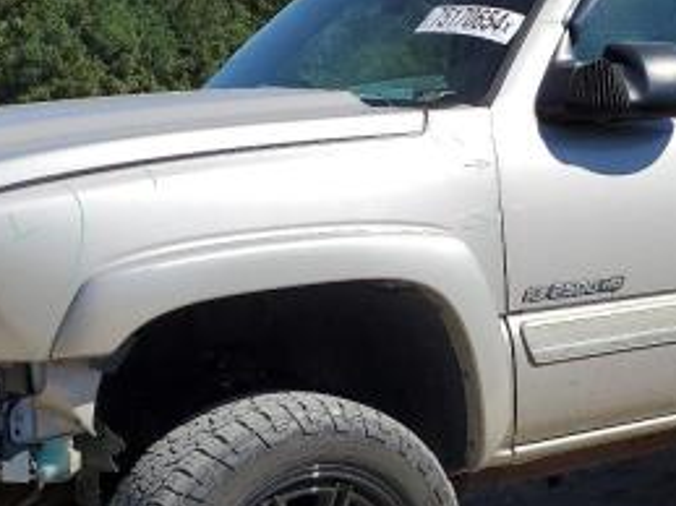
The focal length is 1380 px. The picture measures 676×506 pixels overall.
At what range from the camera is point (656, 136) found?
357 centimetres

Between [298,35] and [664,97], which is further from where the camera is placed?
[298,35]

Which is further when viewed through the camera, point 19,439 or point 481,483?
point 481,483

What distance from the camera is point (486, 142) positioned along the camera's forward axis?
332 centimetres

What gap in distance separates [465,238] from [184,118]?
699 mm

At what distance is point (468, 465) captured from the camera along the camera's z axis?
345 centimetres

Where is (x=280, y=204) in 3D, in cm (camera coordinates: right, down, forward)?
(-12, -10, 302)

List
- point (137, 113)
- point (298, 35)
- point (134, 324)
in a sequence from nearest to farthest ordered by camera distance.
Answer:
point (134, 324) → point (137, 113) → point (298, 35)

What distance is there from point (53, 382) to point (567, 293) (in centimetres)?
129

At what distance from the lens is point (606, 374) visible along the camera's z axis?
3.51 m

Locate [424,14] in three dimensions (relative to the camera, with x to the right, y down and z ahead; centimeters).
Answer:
(24, -66, 392)

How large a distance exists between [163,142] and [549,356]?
109 centimetres

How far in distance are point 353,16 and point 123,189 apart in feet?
4.90

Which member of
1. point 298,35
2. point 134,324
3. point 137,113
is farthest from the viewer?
point 298,35

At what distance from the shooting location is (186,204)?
9.54 ft

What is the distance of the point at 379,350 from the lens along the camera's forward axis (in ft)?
11.7

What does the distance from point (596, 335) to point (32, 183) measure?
1445mm

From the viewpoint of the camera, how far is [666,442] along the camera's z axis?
402 centimetres

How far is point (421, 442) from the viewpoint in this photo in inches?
129

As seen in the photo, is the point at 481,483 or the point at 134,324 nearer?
the point at 134,324

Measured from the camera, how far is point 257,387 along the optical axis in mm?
3583

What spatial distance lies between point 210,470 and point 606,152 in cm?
132

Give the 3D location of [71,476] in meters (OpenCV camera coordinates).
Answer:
(-0.59, 0.49, 3.10)
